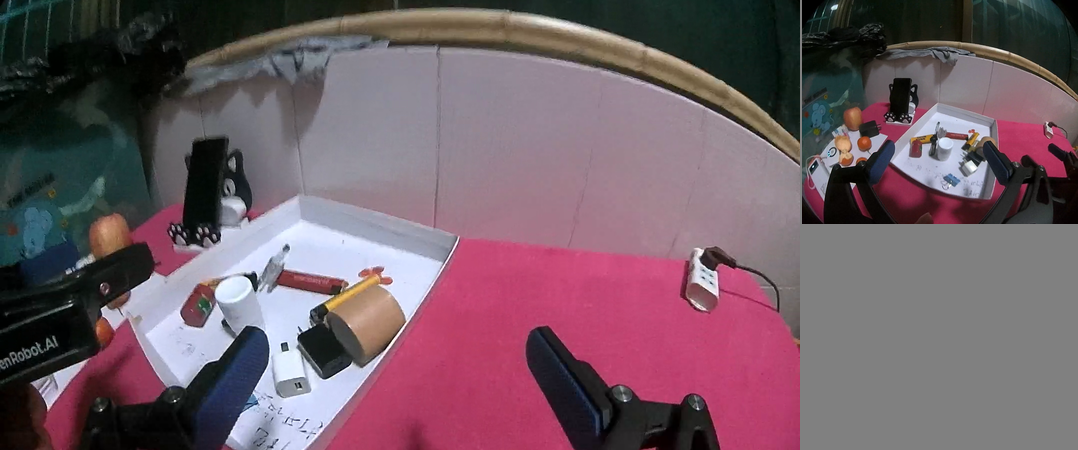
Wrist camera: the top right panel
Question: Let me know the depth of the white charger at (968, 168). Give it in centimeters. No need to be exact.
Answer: Approximately 21 cm.

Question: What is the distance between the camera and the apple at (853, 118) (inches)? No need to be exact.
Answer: Approximately 11 in.

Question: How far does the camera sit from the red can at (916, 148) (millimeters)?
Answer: Approximately 253 mm.

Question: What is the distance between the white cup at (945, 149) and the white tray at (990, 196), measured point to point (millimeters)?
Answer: Approximately 147 mm.

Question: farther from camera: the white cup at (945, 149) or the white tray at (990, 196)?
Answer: The white cup.

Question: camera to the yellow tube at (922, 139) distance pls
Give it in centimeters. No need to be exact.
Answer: Approximately 29 cm.

